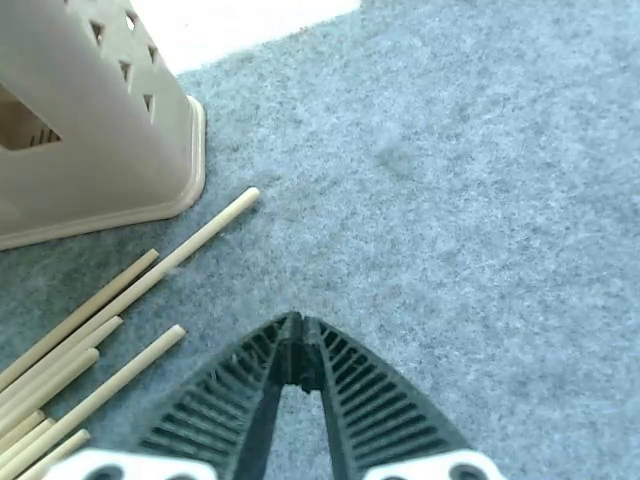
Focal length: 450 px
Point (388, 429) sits 3 inches from the camera.
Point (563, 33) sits 9 inches from the camera.
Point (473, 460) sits 3 inches from the camera.
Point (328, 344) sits 4 inches from the camera.
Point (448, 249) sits 7 inches from the camera.
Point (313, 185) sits 8 inches from the camera.
